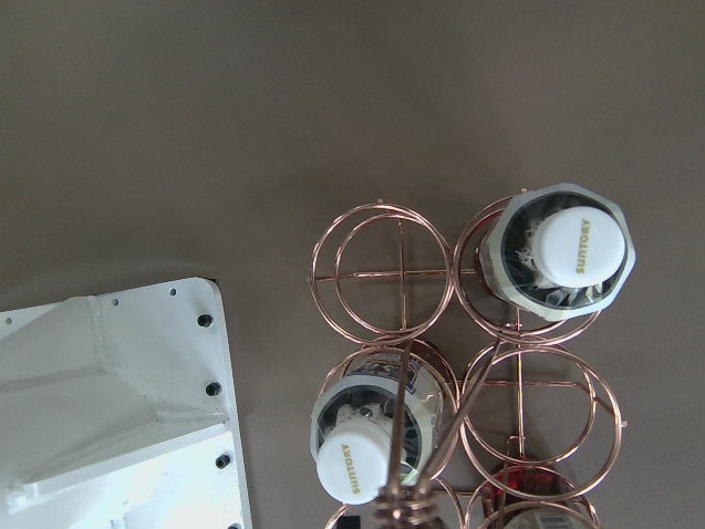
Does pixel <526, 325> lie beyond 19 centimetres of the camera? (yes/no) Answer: Yes.
